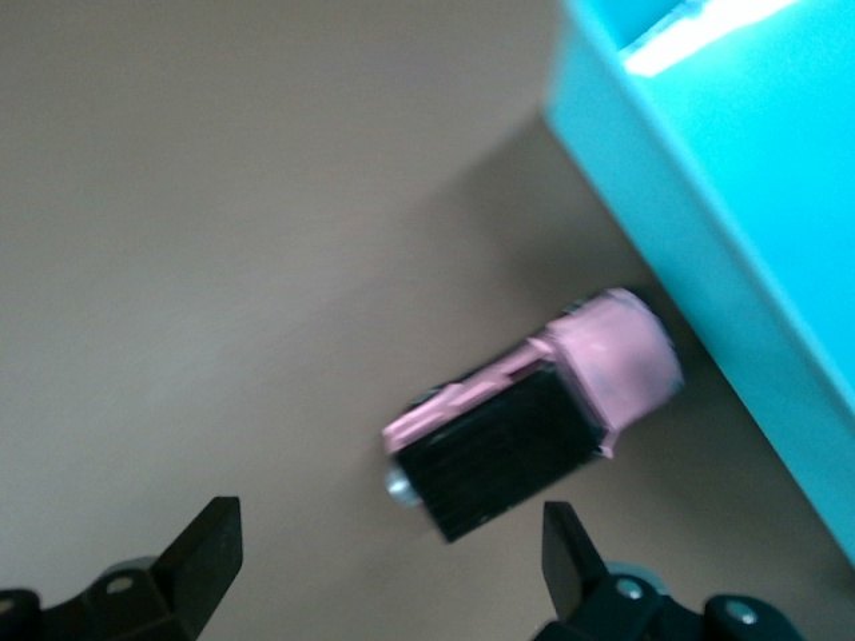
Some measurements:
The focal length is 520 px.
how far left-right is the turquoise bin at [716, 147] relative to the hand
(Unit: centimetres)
right 14.2 centimetres
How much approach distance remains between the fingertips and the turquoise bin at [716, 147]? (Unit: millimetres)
85 millimetres
